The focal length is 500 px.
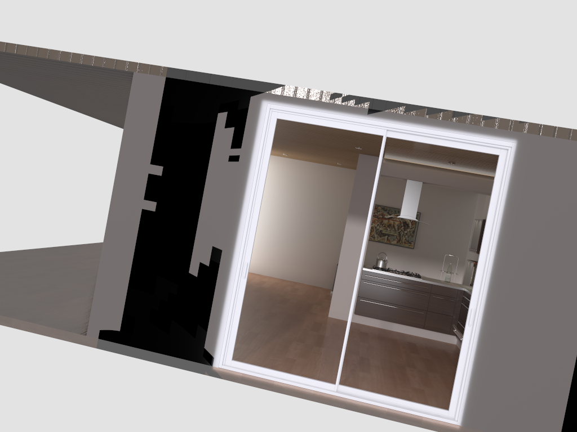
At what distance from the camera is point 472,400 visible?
4503 mm

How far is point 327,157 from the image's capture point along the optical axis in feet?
31.1

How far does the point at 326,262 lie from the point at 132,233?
6614 mm

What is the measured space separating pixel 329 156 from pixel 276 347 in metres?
4.46

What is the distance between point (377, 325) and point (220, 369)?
3.82 meters

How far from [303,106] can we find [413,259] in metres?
6.88

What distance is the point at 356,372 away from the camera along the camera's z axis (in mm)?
5526

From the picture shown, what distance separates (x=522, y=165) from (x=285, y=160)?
7.15 metres

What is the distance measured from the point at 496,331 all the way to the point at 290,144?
5.07 metres

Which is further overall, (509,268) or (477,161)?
(477,161)

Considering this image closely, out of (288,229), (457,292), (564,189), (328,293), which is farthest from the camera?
(288,229)

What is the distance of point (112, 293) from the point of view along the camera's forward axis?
16.4ft

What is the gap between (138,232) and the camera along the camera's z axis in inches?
196

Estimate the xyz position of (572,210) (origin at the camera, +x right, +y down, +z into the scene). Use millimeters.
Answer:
(2495, -52, 4387)

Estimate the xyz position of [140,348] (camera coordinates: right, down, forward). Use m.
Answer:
(-1.47, 1.32, 4.96)

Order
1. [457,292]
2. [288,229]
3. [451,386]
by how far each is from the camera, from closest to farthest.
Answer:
1. [451,386]
2. [457,292]
3. [288,229]

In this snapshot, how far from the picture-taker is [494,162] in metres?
6.39

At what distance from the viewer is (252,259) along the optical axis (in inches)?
446

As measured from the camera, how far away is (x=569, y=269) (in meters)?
4.39

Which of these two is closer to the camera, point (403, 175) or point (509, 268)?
point (509, 268)

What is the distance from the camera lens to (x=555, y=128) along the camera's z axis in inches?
174

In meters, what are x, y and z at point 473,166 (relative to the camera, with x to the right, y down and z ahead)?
(2.62, -0.71, 7.08)

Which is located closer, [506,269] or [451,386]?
[506,269]
